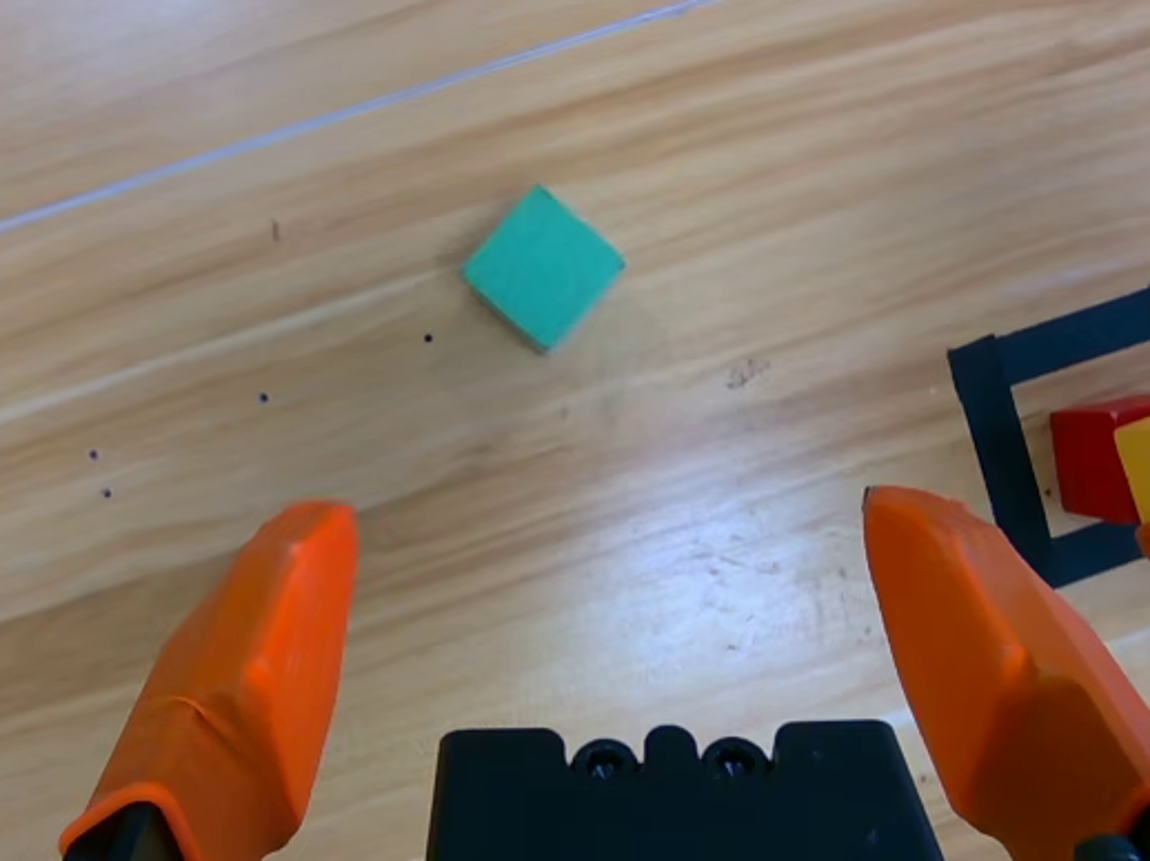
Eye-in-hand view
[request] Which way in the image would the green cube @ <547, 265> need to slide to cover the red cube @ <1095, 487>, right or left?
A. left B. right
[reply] B
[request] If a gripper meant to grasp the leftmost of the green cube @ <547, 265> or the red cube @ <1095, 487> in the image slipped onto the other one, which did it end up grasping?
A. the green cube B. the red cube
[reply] B
